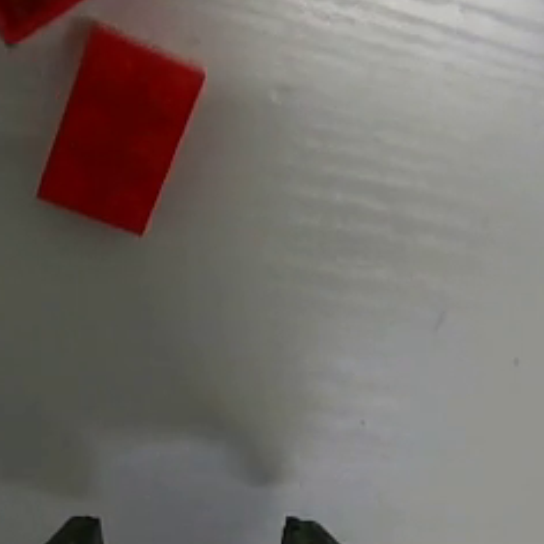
- Can you estimate how long the small red plastic brick located at (134, 95) is?
- About 2.4 cm.
- What's the minimum gripper opening that fits around the small red plastic brick located at (134, 95)?
- About 1.6 cm.
- Please tell me the depth of the small red plastic brick located at (134, 95) as seen from the camera.
- About 12.4 cm.
